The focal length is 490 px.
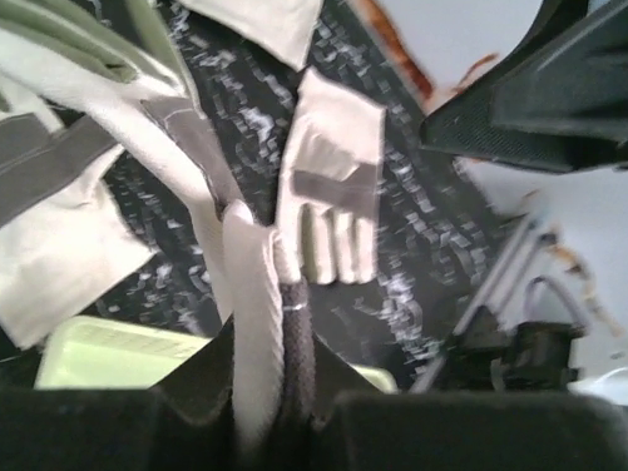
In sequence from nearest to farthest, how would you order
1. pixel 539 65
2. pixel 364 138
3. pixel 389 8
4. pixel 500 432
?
pixel 500 432 → pixel 539 65 → pixel 364 138 → pixel 389 8

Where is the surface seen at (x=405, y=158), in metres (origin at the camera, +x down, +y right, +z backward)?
(-0.102, 0.121, -0.671)

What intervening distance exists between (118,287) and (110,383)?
0.082 m

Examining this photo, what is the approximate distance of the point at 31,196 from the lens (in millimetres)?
377

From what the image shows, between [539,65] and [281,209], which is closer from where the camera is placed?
[539,65]

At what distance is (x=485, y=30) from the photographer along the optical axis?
687 millimetres

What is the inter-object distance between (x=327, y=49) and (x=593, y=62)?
51.4cm

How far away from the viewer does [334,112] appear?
59.5 centimetres

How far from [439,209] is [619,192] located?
0.827 feet

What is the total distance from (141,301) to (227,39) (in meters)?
0.313

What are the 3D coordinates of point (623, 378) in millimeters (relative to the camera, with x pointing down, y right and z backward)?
(132, 282, -466)

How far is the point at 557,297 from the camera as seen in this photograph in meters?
0.791

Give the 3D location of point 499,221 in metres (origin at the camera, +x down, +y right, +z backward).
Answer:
(-0.021, 0.275, -0.756)

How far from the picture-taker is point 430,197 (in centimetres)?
68.0

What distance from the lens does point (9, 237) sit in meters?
0.363

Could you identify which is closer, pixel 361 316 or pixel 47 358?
pixel 47 358

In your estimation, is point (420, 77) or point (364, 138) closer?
point (364, 138)

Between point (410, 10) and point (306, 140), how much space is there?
315 mm

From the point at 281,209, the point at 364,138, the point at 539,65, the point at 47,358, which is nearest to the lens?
the point at 539,65

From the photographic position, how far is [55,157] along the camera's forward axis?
1.309 feet

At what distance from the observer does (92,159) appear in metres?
0.408

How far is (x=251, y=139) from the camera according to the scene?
1.757 ft

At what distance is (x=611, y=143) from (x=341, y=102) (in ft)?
1.373
